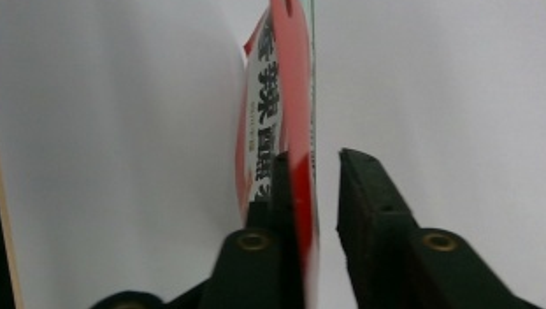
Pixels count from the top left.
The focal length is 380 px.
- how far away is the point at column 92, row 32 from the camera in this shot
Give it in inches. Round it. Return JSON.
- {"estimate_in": 11}
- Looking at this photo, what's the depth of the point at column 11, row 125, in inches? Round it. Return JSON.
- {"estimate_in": 10}
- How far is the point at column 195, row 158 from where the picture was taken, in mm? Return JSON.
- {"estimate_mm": 273}
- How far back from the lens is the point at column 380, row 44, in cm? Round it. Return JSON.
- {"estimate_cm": 32}
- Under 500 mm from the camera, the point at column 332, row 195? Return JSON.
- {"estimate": true}
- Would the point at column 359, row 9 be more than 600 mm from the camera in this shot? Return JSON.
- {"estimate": false}
